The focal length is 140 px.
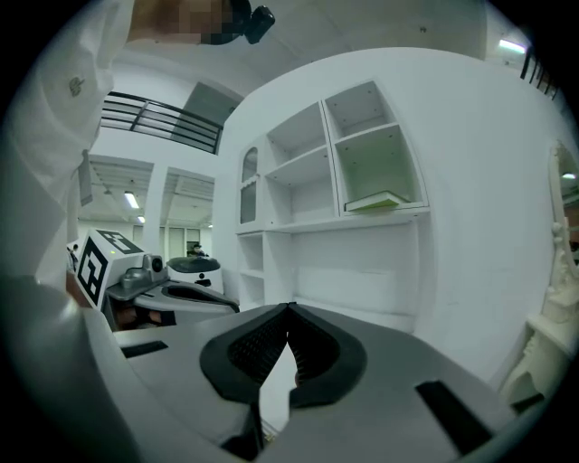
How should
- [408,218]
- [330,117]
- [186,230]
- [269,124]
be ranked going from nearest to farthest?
[408,218] < [330,117] < [269,124] < [186,230]

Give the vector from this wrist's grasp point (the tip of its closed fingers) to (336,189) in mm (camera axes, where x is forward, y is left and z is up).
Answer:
(366, -175, 204)

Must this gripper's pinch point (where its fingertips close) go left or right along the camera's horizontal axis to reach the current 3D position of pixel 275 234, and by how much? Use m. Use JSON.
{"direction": "left", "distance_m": 0.076}

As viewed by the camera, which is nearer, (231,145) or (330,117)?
(330,117)

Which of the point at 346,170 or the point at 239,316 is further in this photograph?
the point at 346,170

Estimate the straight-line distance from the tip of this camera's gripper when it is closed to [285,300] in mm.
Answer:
779

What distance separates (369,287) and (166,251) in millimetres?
6338

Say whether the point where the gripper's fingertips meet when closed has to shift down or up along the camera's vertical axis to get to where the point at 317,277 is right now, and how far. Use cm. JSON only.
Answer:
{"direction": "down", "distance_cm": 21.5}

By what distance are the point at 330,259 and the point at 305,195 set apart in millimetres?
413

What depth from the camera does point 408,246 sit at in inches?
19.05

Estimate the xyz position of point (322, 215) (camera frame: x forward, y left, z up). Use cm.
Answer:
(75.1, -18.3, 8.5)

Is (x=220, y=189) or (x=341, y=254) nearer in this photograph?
(x=341, y=254)

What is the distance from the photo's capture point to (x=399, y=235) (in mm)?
512

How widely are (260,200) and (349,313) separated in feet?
2.518

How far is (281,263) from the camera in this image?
0.795m

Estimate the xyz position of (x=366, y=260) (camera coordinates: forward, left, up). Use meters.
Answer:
(0.598, -0.369, -0.144)

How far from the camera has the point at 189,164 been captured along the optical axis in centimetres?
181.6

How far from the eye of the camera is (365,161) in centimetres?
56.8

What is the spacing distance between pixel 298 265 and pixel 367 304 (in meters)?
0.447

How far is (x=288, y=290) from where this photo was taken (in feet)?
2.669

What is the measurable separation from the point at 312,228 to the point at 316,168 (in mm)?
315

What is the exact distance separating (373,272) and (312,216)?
44.1 centimetres

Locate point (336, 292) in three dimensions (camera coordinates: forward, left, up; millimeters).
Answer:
(675, -252, -331)

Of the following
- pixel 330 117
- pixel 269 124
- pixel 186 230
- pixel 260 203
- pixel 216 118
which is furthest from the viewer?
pixel 186 230

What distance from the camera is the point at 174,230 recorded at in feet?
14.635

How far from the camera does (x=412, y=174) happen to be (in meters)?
0.347

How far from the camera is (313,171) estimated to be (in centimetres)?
69.6
